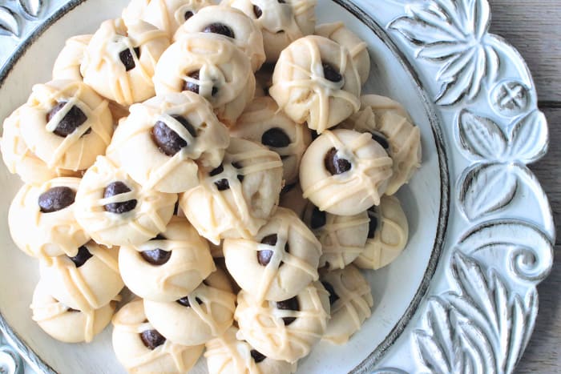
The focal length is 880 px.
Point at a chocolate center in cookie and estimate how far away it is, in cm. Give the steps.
Pixel: (171, 136)
Opposite edges: (155, 143), (192, 126)
Apparent span = sqrt((192 - 155)**2 + (143 - 126)**2) = 41 px
Real span ~ 1.5 cm
Distance from the camera = focal length * real span / apparent span = 880 * 1.5 / 41 = 32.2 cm
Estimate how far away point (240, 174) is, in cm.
32.5
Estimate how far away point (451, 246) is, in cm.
38.1
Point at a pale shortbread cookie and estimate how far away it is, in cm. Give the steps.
Pixel: (168, 141)
Opposite edges: (110, 157), (223, 125)
Apparent span = sqrt((223 - 110)**2 + (157 - 125)**2) = 117 px
Real span ~ 4.2 cm
Distance from the camera = focal length * real span / apparent span = 880 * 4.2 / 117 = 31.6 cm
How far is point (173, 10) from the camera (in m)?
0.366
